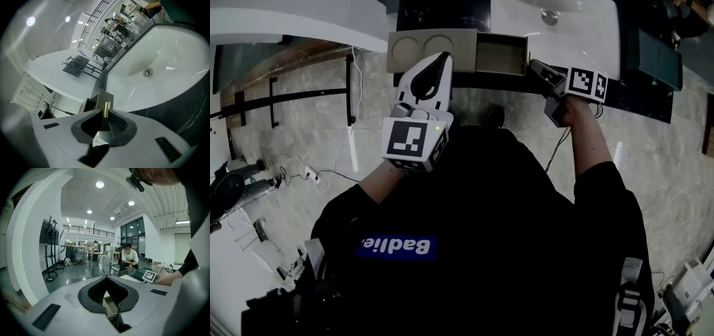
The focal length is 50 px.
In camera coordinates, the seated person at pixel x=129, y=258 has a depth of 1.2 m.
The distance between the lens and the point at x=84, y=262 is 2.8 m.
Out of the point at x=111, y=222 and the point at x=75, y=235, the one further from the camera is the point at x=111, y=222.
